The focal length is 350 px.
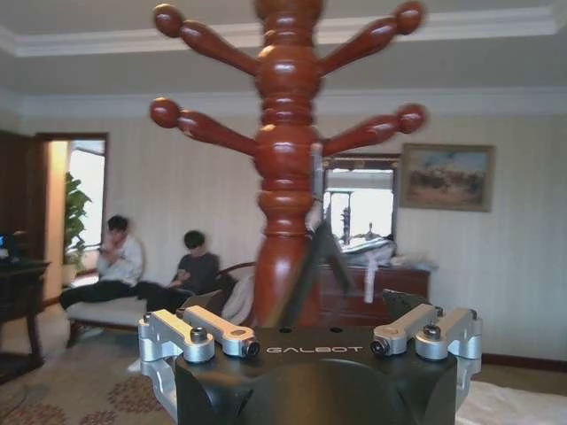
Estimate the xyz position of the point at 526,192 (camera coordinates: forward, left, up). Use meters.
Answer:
(3.154, -2.190, 0.216)

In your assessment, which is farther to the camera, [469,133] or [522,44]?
[469,133]

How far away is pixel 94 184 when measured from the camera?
4116 mm

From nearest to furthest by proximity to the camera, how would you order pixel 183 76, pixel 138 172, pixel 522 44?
pixel 522 44
pixel 183 76
pixel 138 172

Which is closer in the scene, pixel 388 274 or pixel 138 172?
pixel 388 274

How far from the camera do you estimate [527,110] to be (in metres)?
3.143

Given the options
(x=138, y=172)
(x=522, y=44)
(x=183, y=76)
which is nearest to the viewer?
(x=522, y=44)

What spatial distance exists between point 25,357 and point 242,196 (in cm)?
225.0

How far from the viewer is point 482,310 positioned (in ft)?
10.457

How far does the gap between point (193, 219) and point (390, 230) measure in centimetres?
200.0

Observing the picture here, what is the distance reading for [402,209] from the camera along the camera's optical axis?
332.9cm

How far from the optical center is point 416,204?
3.307 metres

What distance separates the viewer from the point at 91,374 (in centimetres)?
262.5

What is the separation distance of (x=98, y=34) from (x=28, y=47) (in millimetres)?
645

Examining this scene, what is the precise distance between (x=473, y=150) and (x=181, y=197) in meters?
2.922

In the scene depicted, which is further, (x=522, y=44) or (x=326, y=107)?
(x=326, y=107)

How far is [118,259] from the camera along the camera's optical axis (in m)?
3.531

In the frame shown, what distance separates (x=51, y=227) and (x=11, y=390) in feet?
7.859

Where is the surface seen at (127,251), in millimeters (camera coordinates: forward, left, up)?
(3566, 1630, -366)

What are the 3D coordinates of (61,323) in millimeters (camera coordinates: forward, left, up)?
(3670, 2386, -1143)

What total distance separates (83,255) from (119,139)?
78.38 inches

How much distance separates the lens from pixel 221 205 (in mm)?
3628

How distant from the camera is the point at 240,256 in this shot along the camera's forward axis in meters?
3.590
